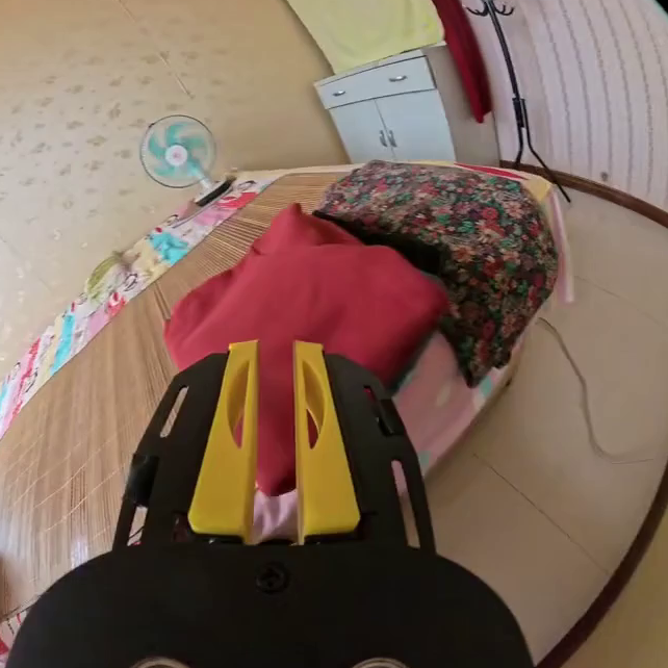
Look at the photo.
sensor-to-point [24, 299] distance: 1.44 metres
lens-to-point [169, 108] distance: 1.68 metres
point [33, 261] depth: 1.41 metres
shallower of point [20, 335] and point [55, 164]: Point [55, 164]
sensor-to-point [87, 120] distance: 1.31 metres
